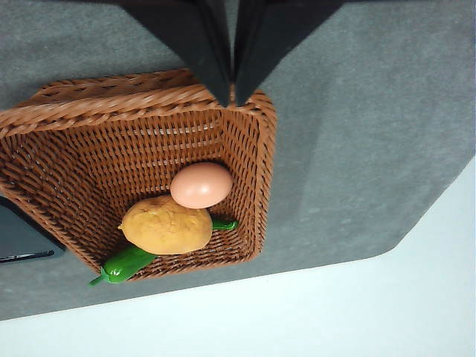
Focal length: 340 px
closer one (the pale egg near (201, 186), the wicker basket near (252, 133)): The wicker basket.
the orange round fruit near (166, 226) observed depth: 13.2 inches.
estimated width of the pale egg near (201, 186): 1.7 inches.
